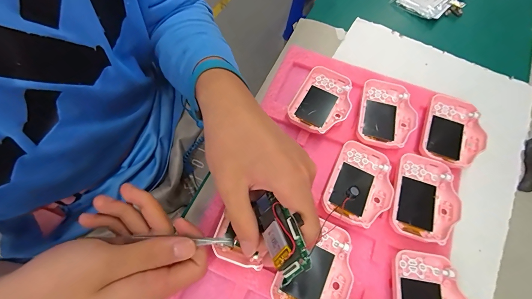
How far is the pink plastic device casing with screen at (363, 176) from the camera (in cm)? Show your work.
Opposite edges: (378, 151), (345, 222)
Physical span ≈ 7.9 cm
Span in the image = sqrt((378 - 345)^2 + (222 - 151)^2) = 78 px
Focal length ≈ 280 px
Distance = focal length * physical span / span in the image = 280 * 7.9 / 78 = 28.4 cm
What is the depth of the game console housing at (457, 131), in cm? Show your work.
Opposite edges: (466, 102), (449, 166)
Physical span ≈ 7.2 cm
Span in the image = sqrt((466 - 449)^2 + (166 - 102)^2) = 66 px
Distance = focal length * physical span / span in the image = 280 * 7.2 / 66 = 30.5 cm
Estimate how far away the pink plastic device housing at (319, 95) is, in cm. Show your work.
Opposite edges: (340, 73), (306, 130)
Physical span ≈ 7.6 cm
Span in the image = sqrt((340 - 306)^2 + (130 - 73)^2) = 66 px
Distance = focal length * physical span / span in the image = 280 * 7.6 / 66 = 32.2 cm
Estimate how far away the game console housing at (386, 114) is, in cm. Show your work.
Opposite edges: (385, 81), (385, 148)
Physical span ≈ 7.5 cm
Span in the image = 148 - 81 = 67 px
Distance = focal length * physical span / span in the image = 280 * 7.5 / 67 = 31.3 cm
